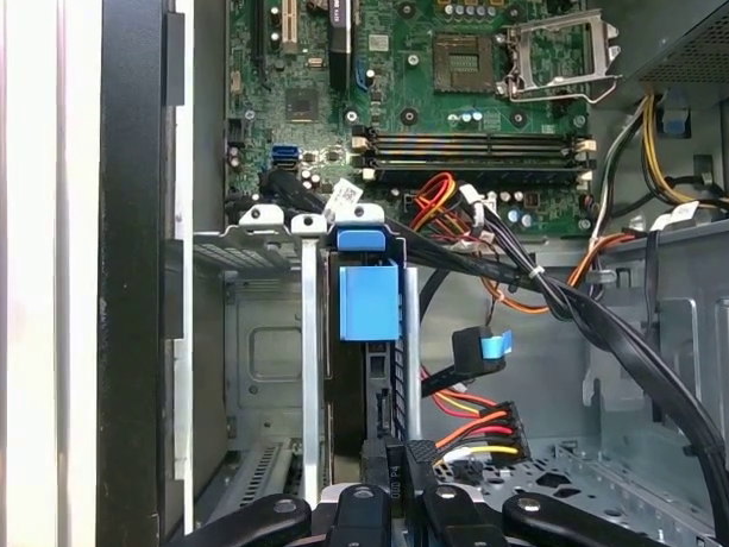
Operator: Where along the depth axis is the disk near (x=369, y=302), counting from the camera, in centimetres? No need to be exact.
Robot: About 17 centimetres.
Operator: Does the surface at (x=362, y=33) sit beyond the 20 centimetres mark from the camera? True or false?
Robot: true
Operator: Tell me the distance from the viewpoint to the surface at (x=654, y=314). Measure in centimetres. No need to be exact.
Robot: Maybe 25 centimetres.
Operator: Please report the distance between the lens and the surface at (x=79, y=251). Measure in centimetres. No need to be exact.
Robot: The depth is 32 centimetres.
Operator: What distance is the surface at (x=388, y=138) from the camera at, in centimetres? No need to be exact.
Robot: Somewhere near 31 centimetres.
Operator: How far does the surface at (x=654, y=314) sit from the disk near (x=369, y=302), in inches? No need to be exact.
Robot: It comes to 7 inches.
